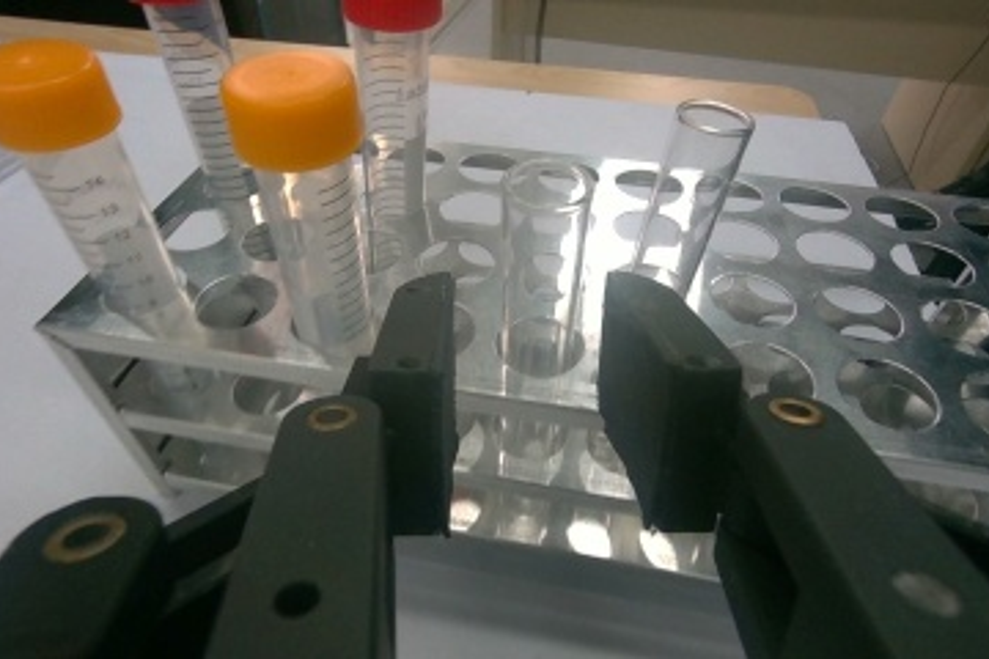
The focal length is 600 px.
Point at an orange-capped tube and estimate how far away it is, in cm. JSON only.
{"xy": [289, 89], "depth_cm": 8.9}
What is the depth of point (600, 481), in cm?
13.9
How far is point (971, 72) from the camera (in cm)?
127.3
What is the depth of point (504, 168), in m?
0.183
